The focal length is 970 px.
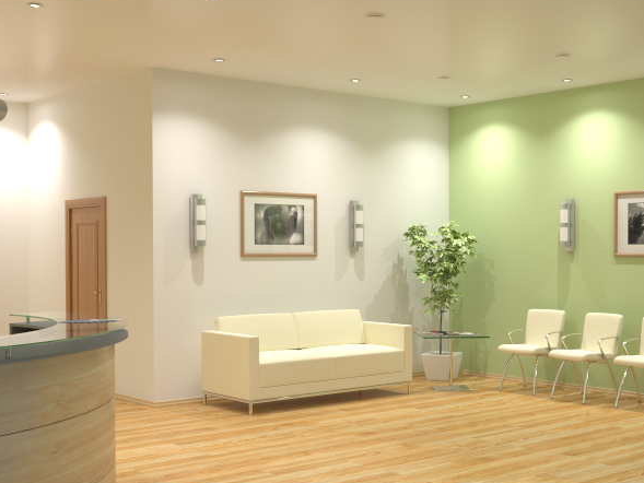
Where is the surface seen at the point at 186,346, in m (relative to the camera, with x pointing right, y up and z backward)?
(-1.37, -1.07, -9.92)

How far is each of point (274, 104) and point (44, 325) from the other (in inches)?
192

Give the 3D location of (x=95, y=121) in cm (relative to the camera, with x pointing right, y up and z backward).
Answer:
(-243, 129, -1074)

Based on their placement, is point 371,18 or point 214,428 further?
point 214,428

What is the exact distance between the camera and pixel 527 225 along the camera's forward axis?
11.2 metres

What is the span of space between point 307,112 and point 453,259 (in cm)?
255

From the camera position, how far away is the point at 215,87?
1016 centimetres

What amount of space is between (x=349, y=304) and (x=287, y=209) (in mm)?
1386

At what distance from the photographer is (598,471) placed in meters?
6.63

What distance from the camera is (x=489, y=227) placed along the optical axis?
458 inches

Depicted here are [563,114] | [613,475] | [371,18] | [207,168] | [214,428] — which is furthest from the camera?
[563,114]

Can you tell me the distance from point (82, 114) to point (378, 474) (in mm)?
6092

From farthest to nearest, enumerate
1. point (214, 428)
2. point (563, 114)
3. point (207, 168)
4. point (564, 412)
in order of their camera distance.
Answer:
1. point (563, 114)
2. point (207, 168)
3. point (564, 412)
4. point (214, 428)

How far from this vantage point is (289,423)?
342 inches

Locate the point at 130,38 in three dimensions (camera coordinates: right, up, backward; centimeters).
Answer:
(-162, 172, -845)

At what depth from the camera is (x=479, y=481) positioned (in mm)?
6415

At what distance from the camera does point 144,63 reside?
9.58 metres

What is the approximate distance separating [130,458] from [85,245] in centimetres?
414

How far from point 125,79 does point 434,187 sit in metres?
4.01

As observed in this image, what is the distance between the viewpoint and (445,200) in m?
12.2

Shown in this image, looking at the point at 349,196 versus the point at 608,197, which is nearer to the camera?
the point at 608,197

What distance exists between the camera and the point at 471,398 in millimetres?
10012

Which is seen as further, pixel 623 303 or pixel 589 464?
pixel 623 303
